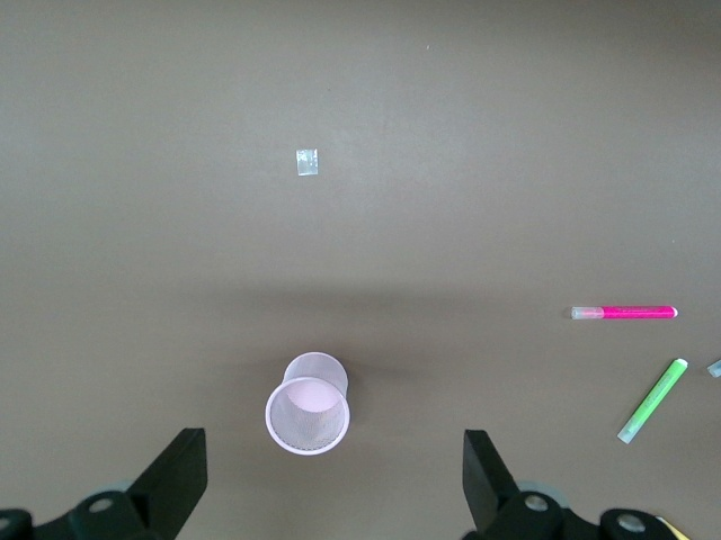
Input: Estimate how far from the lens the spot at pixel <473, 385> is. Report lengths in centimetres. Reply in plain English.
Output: Relative to the camera, the spot at pixel <473, 385> sits at a depth of 56.6 cm.
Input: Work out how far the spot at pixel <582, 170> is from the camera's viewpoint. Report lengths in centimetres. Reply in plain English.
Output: In camera coordinates, the spot at pixel <582, 170> has a depth of 52.5 cm.
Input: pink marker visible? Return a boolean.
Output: true
